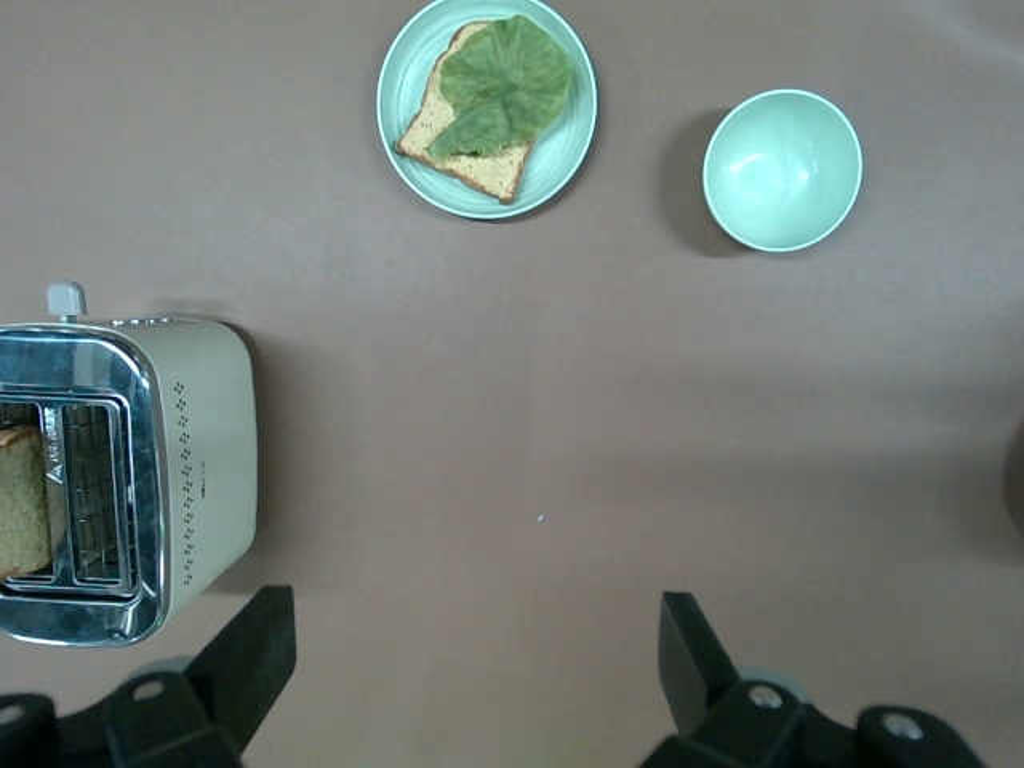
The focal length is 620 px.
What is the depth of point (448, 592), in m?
0.643
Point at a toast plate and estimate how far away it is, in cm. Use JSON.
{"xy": [420, 162], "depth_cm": 56.6}
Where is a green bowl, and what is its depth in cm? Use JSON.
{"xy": [781, 168], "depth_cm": 56.5}
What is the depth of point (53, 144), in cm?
59.1
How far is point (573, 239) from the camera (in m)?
0.592
